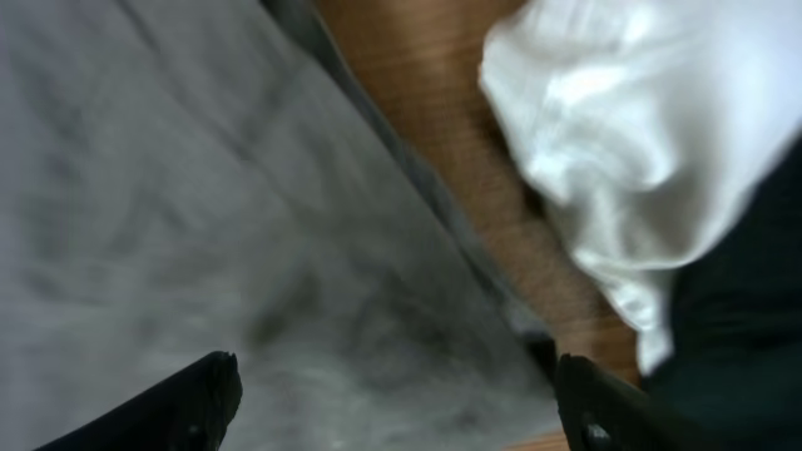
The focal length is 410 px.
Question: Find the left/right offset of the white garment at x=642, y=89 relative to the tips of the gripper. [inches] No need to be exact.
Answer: 2 inches to the right, roughly.

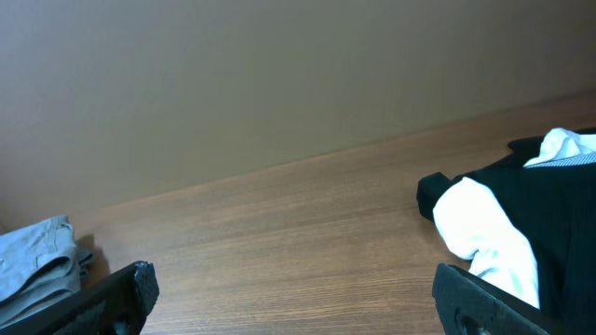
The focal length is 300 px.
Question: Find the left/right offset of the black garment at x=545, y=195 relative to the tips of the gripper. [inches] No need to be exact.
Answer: 10 inches to the right, roughly.

